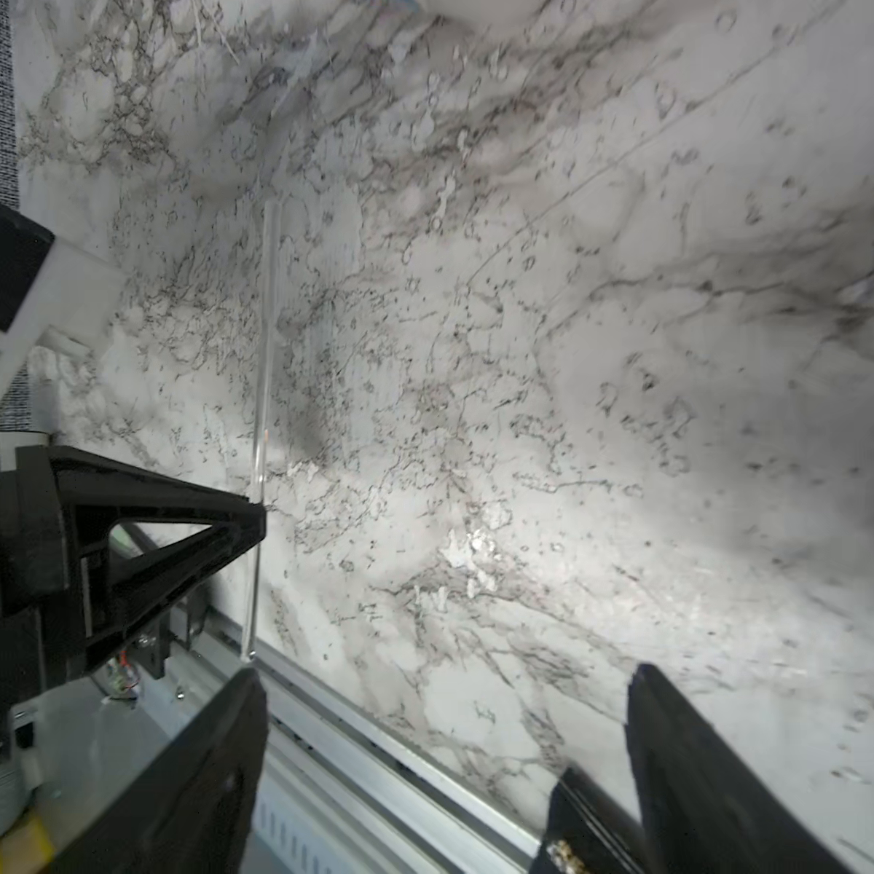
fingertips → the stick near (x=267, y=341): 0.23m
